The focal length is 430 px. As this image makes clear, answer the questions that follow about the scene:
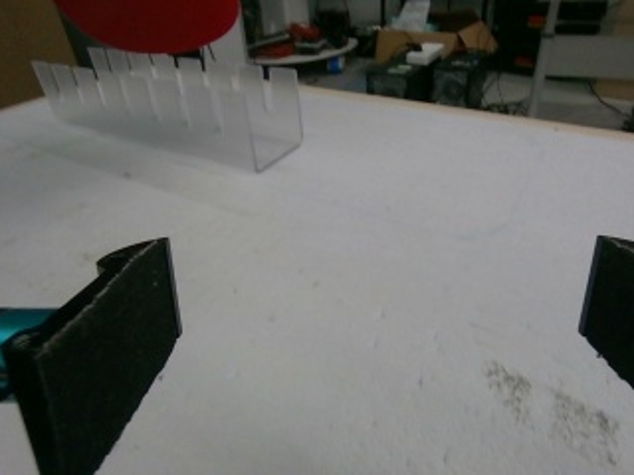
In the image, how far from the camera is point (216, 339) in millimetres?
214

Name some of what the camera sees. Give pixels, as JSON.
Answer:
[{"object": "red hat", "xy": [151, 20]}]

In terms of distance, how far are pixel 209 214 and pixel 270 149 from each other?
0.106m

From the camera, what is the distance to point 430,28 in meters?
2.555

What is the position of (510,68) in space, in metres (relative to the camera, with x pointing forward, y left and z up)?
(2.671, -1.224, 1.075)

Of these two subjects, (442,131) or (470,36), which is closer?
(442,131)

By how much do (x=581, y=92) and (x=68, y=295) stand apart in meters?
2.775

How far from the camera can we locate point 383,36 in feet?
8.554

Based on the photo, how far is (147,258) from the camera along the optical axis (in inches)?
3.44

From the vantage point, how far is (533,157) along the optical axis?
13.50 inches

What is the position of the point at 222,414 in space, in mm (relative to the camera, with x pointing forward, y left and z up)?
(181, 39, -74)

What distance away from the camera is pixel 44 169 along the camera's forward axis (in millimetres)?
397

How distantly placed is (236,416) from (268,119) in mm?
288

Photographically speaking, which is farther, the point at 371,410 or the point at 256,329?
the point at 256,329

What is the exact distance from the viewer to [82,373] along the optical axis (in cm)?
6.6

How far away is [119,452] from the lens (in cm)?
17.2

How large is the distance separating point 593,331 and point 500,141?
0.316m

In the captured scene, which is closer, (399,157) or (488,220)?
(488,220)
